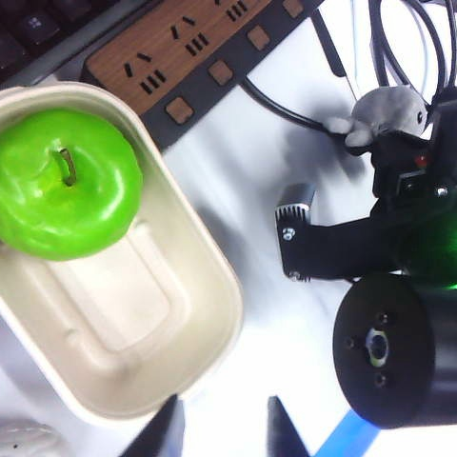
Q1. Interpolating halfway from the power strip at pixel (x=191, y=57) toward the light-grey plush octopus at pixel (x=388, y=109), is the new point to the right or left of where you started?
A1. Right

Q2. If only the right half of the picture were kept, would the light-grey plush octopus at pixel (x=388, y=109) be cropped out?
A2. No

